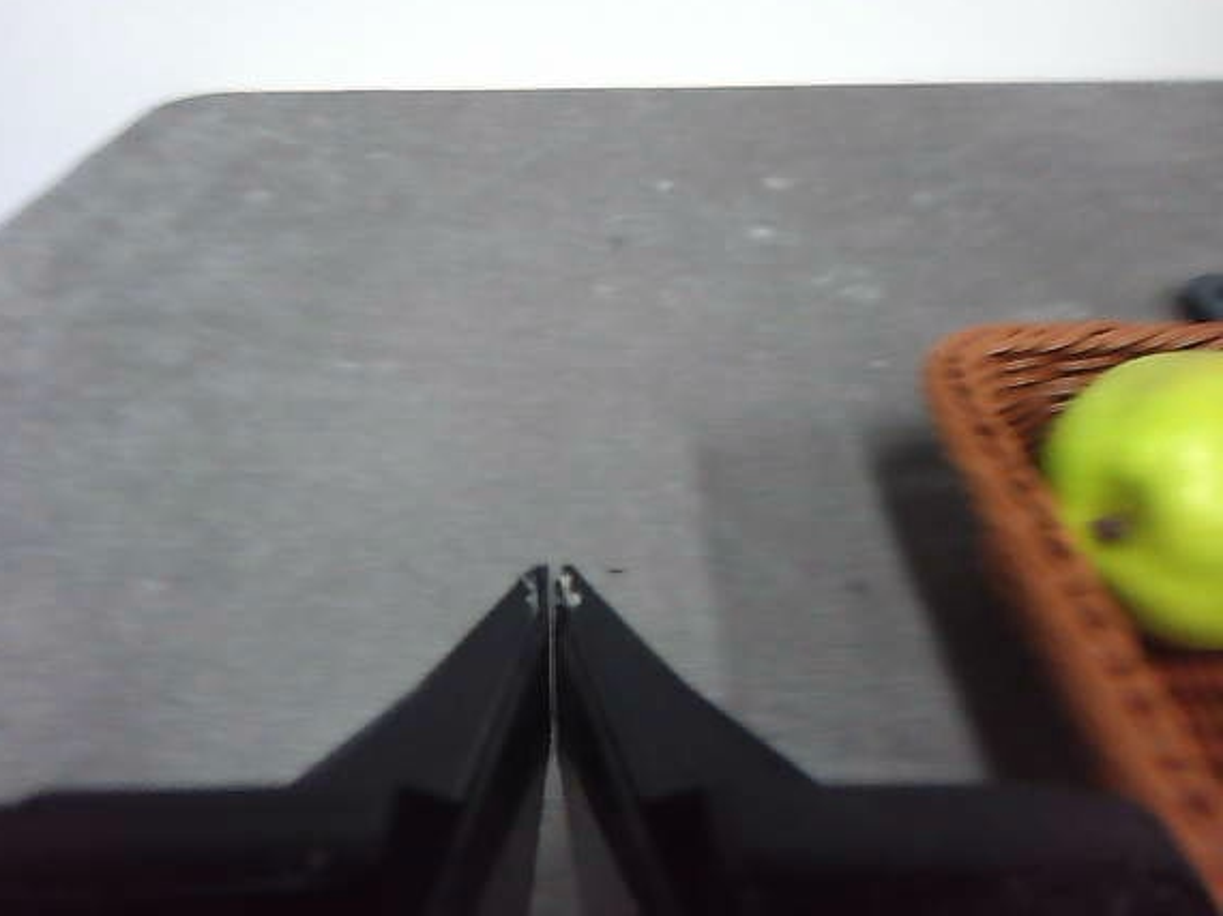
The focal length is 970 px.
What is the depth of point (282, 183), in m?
0.58
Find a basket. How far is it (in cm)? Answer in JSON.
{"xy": [1009, 509], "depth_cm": 22.6}
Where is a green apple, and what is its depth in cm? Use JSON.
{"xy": [1148, 488], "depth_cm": 22.5}
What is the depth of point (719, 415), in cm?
37.2
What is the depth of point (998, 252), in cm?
48.9
